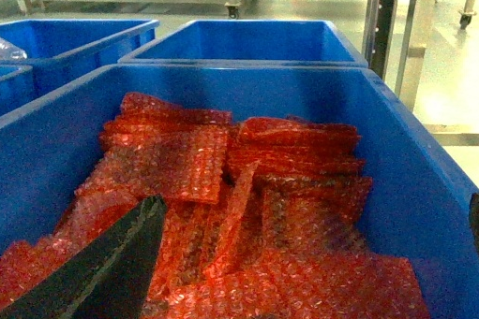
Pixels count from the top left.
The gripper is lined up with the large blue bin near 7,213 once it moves 23 centimetres left and 14 centimetres down.
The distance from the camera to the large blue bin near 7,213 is 29 centimetres.
